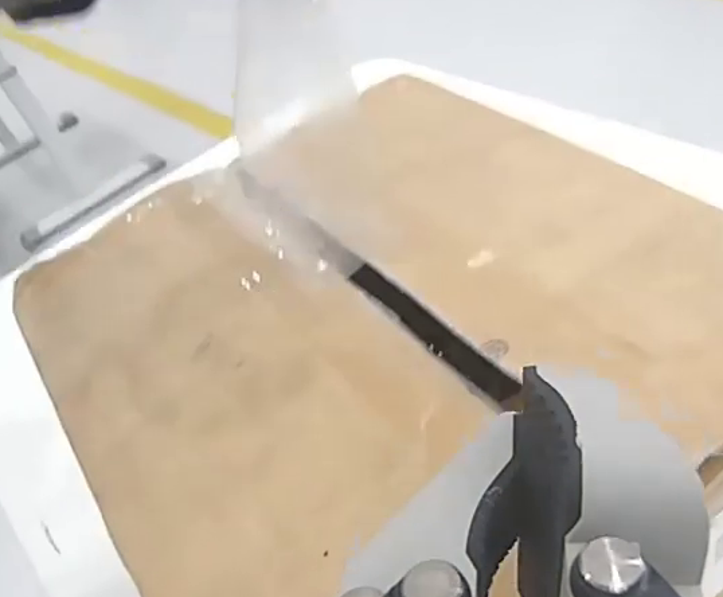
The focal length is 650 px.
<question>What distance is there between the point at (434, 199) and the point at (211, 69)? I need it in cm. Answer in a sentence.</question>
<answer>A straight line from the point at (434, 199) to the point at (211, 69) would be 264.3 cm long.</answer>
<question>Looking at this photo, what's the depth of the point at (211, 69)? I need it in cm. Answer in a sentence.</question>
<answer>The estimated depth of the point at (211, 69) from the camera is 275.7 cm.</answer>
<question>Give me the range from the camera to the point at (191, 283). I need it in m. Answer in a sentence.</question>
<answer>The camera sees the point at (191, 283) at a depth of 0.304 m.</answer>
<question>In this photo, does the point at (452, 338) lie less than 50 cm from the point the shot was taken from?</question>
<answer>yes</answer>
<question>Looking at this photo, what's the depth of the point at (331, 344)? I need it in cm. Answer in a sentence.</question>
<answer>Along the camera's viewing axis, the point at (331, 344) is 24.6 cm out.</answer>
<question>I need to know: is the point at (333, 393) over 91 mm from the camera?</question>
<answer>yes</answer>
